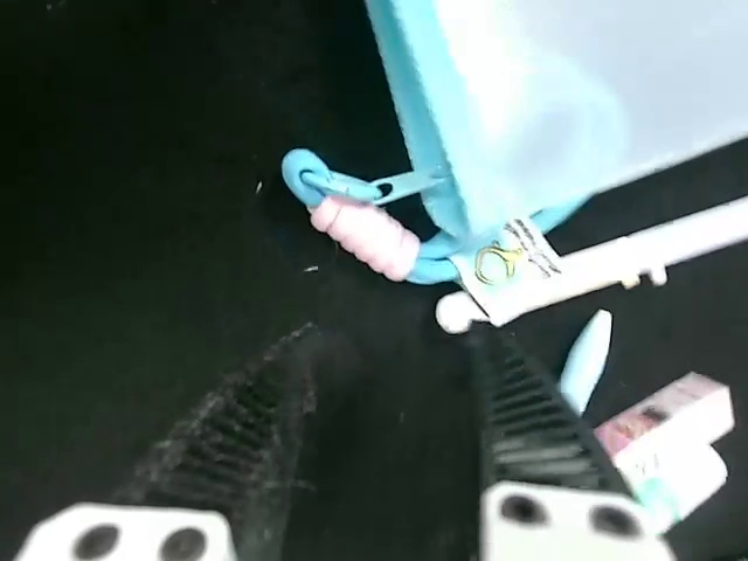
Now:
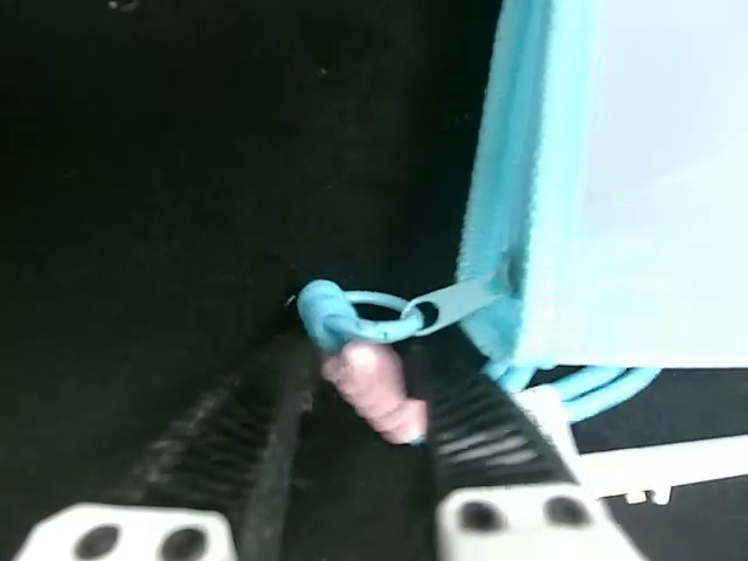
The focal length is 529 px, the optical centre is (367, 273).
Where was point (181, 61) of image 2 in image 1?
[111, 28]
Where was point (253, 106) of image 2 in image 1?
[175, 44]
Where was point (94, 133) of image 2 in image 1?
[68, 103]
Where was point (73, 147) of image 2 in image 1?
[57, 118]
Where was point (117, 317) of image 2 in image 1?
[134, 238]
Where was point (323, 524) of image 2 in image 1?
[355, 367]
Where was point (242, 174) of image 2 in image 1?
[186, 100]
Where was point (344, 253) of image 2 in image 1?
[290, 139]
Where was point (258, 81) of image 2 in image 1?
[173, 23]
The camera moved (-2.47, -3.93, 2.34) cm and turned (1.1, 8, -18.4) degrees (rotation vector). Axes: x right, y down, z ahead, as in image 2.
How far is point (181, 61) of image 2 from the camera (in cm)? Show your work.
Match in image 1: (111, 28)
Lens distortion: small
Without the rotation = (111, 28) rotated by (-1.1, -8, 18.4) degrees = (115, -61)
Parallax in y = -61 - 61 = -122 px
Pixels from centre = -61 - 273 = -334 px
Depth = (focal length * move down - pixels from centre * move ahead) / parallax = (529 * (-3.93) - (-334) * 2.34) / (-122) = (-2078.97 - (-781.56)) / (-122) = -1297.41 / (-122) = 10.6 cm
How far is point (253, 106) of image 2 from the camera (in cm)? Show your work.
Match in image 1: (175, 44)
Lens distortion: small
Without the rotation = (175, 44) rotated by (-1.1, -8, 18.4) degrees = (177, -19)
Parallax in y = -19 - 106 = -125 px
Pixels from centre = -19 - 273 = -292 px
Depth = (focal length * move down - pixels from centre * move ahead) / parallax = (529 * (-3.93) - (-292) * 2.34) / (-125) = (-2078.97 - (-683.28)) / (-125) = -1395.69 / (-125) = 11.2 cm
